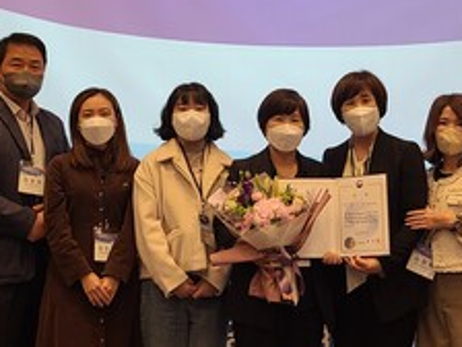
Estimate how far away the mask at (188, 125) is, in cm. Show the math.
Endpoints: (172, 125), (209, 125)
Real size ≈ 14.1 cm
Size in pixels = 209 - 172 = 37 px
Focal length ≈ 930 px
Distance = focal length × real size / size in pixels = 930 × 14.1 / 37 = 354.4 cm
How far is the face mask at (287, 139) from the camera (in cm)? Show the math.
Endpoints: (265, 138), (304, 138)
Real size ≈ 14.8 cm
Size in pixels = 304 - 265 = 39 px
Distance = focal length × real size / size in pixels = 930 × 14.8 / 39 = 352.9 cm
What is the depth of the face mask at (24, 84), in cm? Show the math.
Endpoints: (0, 85), (42, 85)
Real size ≈ 16.1 cm
Size in pixels = 42 - 0 = 42 px
Distance = focal length × real size / size in pixels = 930 × 16.1 / 42 = 356.5 cm
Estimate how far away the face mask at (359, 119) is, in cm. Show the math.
Endpoints: (343, 120), (380, 120)
Real size ≈ 13.9 cm
Size in pixels = 380 - 343 = 37 px
Distance = focal length × real size / size in pixels = 930 × 13.9 / 37 = 349.4 cm
